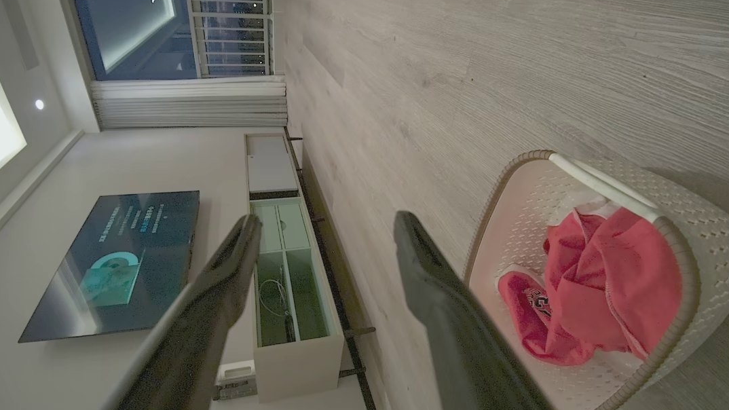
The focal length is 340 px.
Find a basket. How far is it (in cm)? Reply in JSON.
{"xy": [594, 377], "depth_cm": 41.5}
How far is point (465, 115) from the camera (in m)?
0.755
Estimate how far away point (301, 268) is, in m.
1.829
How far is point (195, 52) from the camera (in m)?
3.990
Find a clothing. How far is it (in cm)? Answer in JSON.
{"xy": [610, 286], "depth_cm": 33.2}
